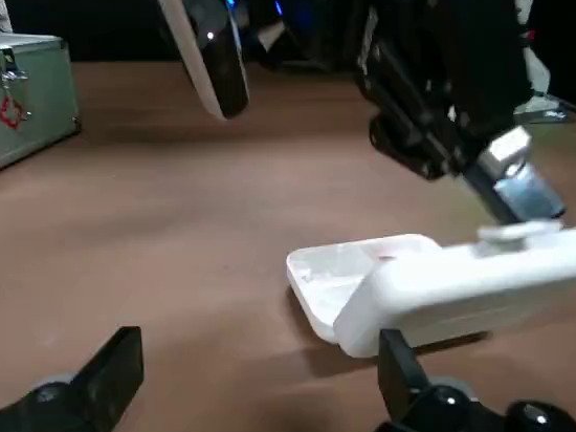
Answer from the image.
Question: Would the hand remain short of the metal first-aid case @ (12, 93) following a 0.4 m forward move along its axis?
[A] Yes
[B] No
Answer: [B] No

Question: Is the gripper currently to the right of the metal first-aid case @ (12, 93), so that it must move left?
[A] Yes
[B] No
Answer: [A] Yes

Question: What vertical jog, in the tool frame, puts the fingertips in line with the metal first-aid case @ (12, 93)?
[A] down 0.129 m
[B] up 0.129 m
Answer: [B] up 0.129 m

